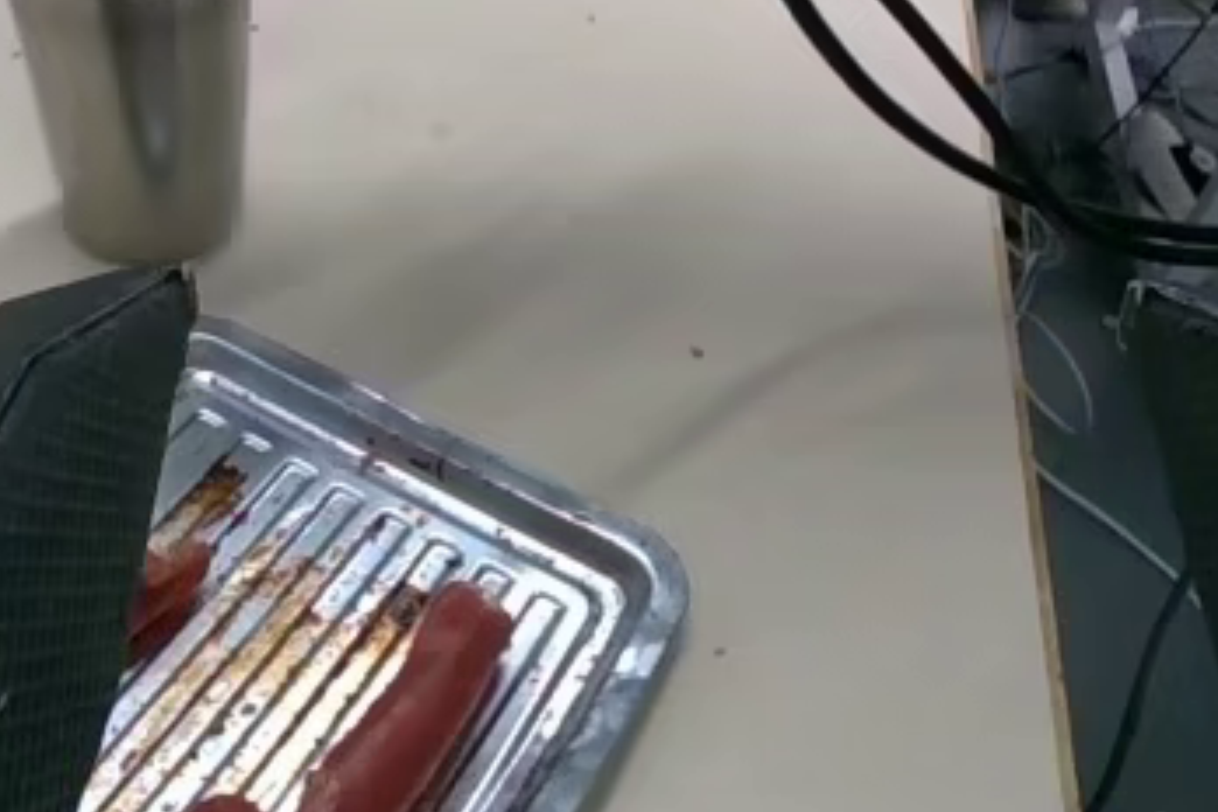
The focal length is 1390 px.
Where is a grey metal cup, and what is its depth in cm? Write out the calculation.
Position in the image: (134, 47)
Edge pixels: (29, 70), (246, 70)
Size in the image = 246 - 29 = 217 px
Actual size: about 5.2 cm
Depth = focal length * actual size / size in the image = 1390 * 5.2 / 217 = 33.3 cm
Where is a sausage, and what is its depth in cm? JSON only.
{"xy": [362, 792], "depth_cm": 24.0}
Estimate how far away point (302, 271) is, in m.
0.36
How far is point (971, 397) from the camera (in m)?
0.36
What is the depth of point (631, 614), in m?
0.29
